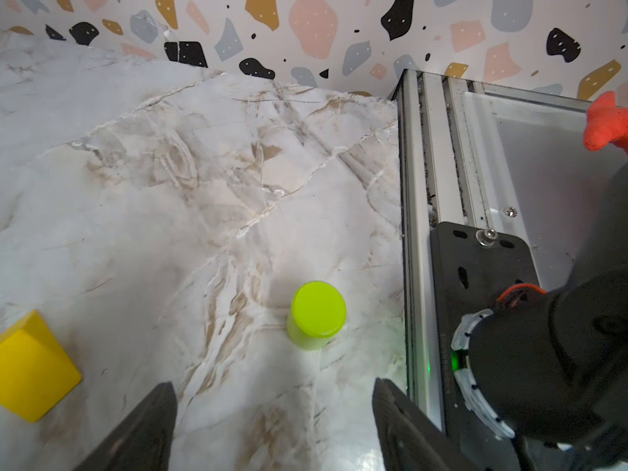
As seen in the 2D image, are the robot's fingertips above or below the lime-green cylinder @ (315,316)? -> Below
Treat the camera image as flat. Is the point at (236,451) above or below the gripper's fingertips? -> Below
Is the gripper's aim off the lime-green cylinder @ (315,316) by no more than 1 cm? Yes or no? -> No
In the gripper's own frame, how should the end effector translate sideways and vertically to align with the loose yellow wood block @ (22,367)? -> Left: 13.1 cm, down: 2.6 cm
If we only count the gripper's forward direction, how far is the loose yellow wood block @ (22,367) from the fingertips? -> 3.8 cm
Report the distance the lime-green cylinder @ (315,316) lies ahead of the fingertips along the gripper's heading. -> 4.9 cm
